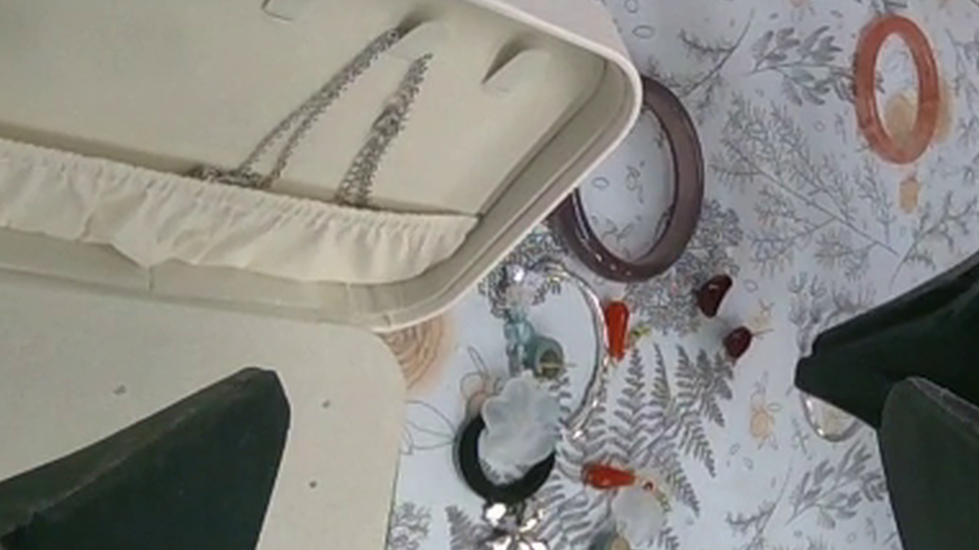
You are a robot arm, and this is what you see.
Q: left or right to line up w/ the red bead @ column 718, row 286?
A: right
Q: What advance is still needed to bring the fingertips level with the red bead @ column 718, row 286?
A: 17.3 centimeters
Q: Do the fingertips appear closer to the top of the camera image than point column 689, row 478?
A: yes
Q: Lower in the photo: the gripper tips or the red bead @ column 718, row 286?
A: the gripper tips
